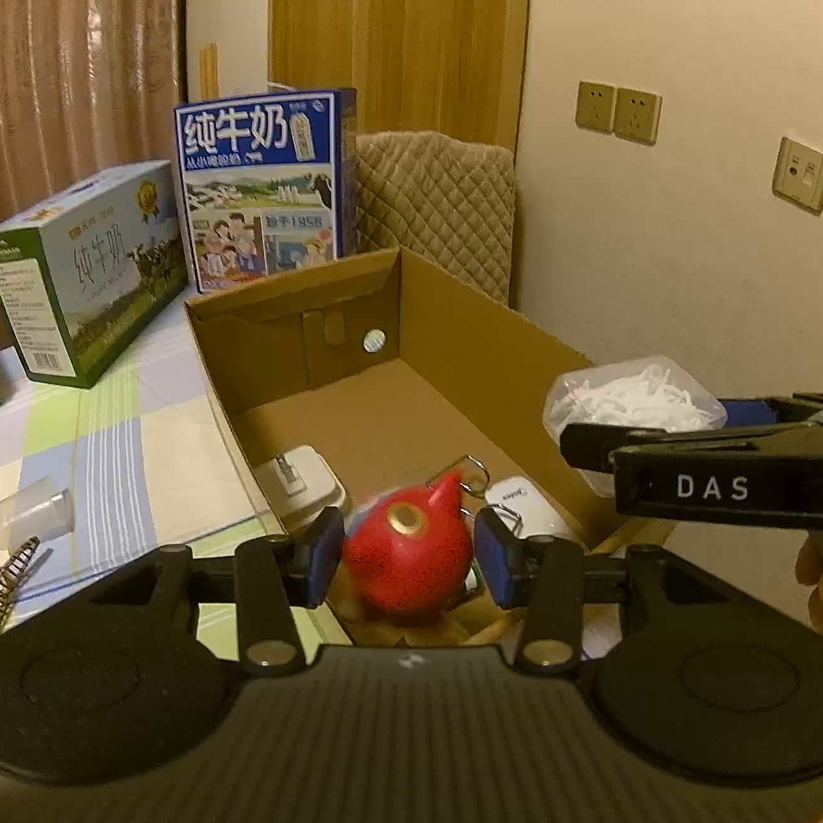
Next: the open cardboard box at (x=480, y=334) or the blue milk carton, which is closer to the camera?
The open cardboard box.
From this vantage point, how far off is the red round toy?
12.4 centimetres.
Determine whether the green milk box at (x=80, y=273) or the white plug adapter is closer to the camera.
The white plug adapter.
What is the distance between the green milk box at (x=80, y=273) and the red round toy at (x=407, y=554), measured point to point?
48.4 centimetres.
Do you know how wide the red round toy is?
3.7 centimetres.
